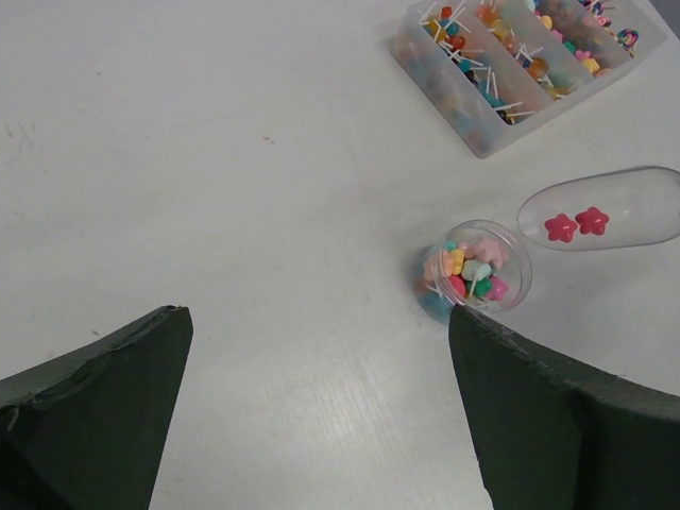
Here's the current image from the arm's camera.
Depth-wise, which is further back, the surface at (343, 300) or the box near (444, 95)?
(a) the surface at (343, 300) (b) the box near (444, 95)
b
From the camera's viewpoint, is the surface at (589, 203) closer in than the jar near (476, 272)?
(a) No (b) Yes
b
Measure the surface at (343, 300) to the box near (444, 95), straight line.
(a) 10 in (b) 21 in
a
